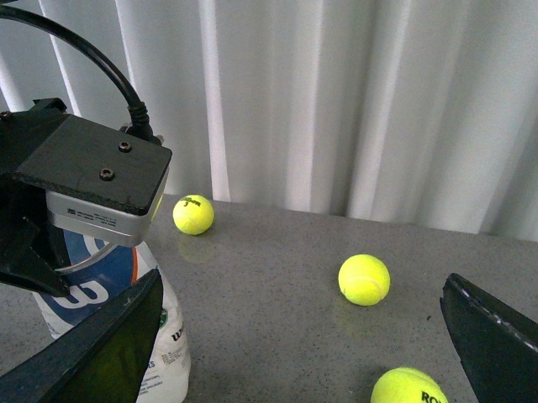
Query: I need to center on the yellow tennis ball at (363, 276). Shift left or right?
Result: Right.
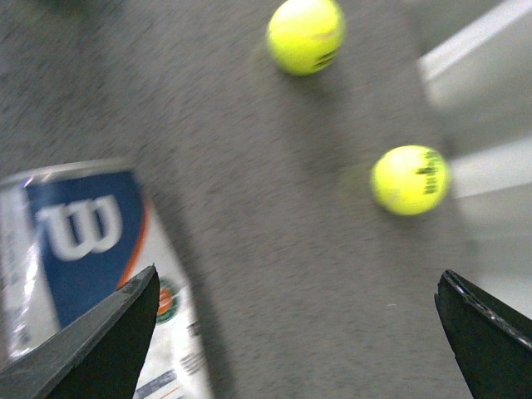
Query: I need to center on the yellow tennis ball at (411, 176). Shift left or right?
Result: Right.
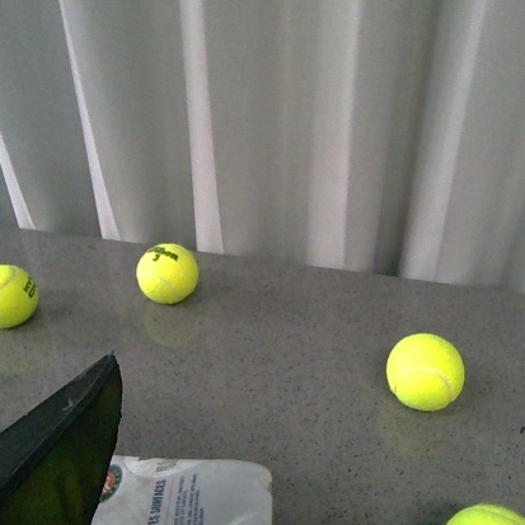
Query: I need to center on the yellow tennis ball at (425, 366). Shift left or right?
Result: Right.
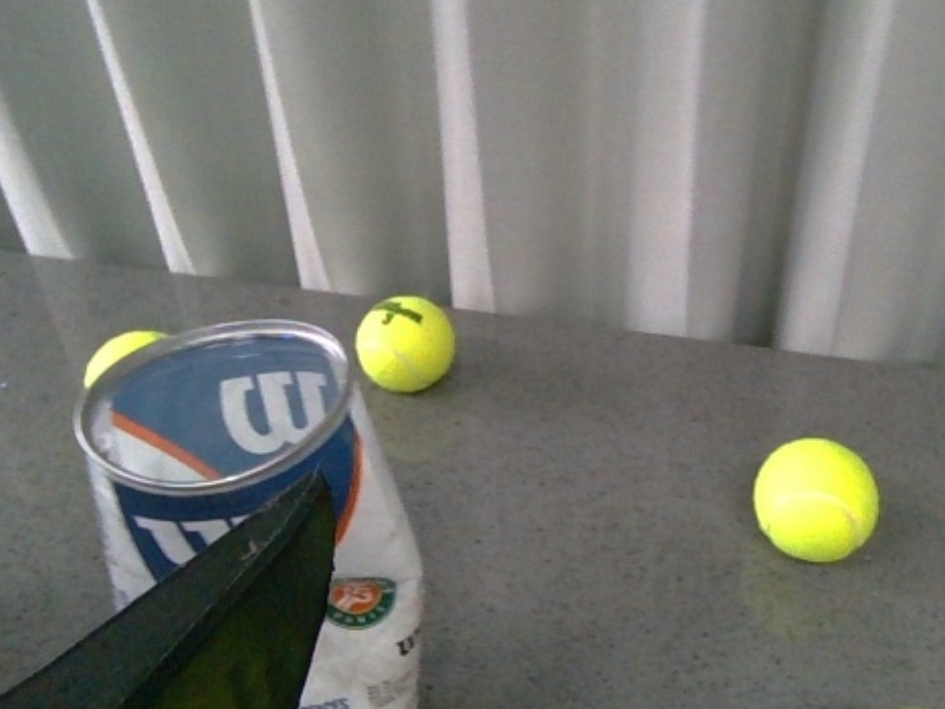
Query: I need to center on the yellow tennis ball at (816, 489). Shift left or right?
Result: Right.
